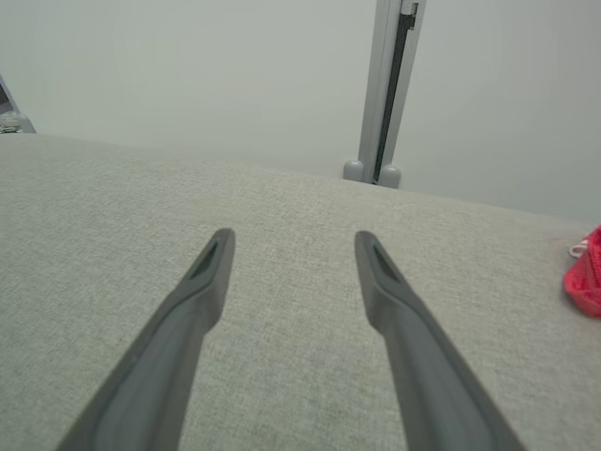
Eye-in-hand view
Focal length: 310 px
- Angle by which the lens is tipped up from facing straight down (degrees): 52 deg
